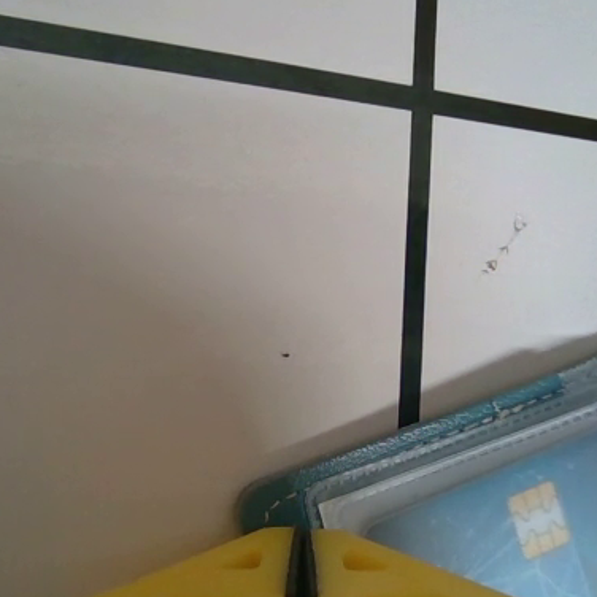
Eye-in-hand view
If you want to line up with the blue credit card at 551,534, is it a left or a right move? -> Confirmed: right.
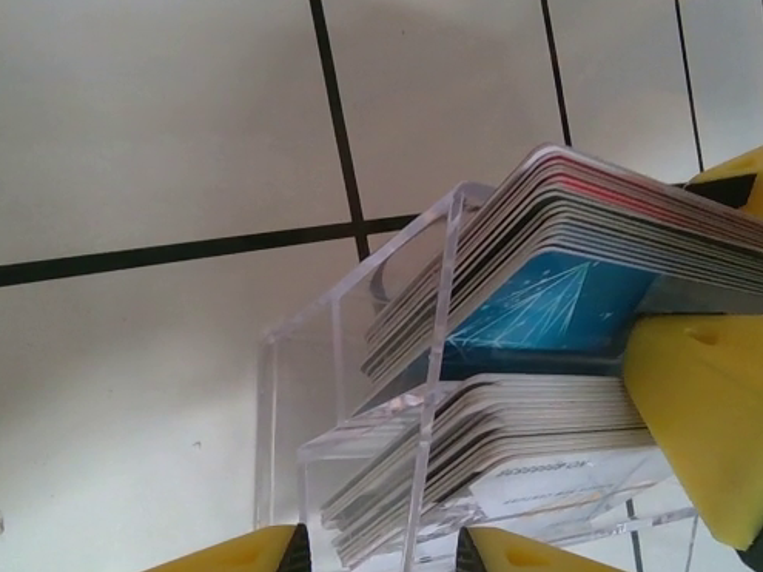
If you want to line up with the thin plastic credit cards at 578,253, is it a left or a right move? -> Confirmed: right.
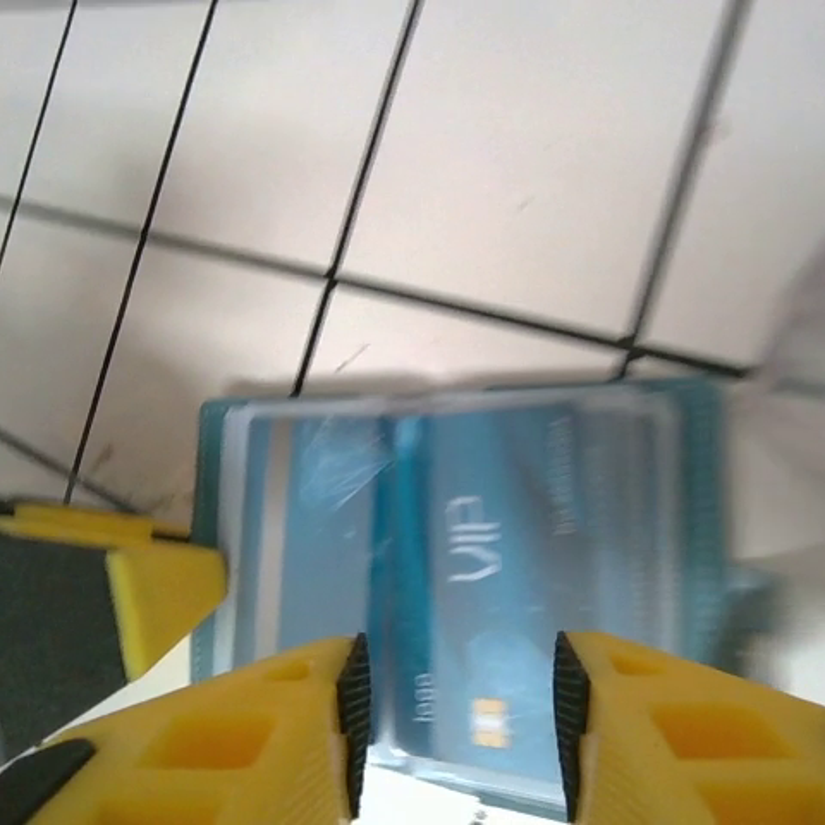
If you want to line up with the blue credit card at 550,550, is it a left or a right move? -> Confirmed: right.
